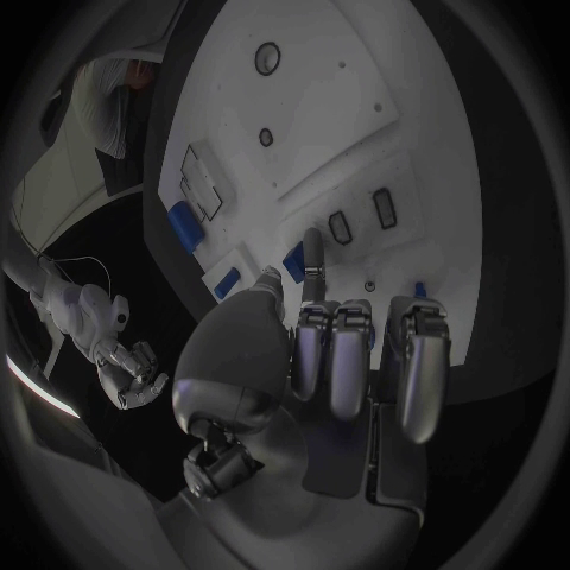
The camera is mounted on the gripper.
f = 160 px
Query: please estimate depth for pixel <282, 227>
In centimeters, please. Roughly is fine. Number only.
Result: 15
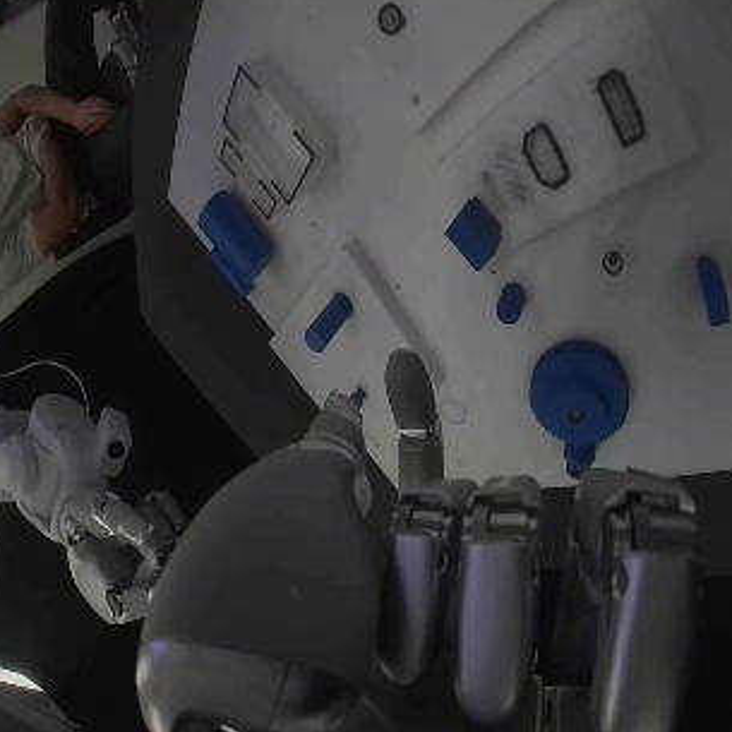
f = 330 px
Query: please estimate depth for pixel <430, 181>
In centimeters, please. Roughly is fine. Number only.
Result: 16
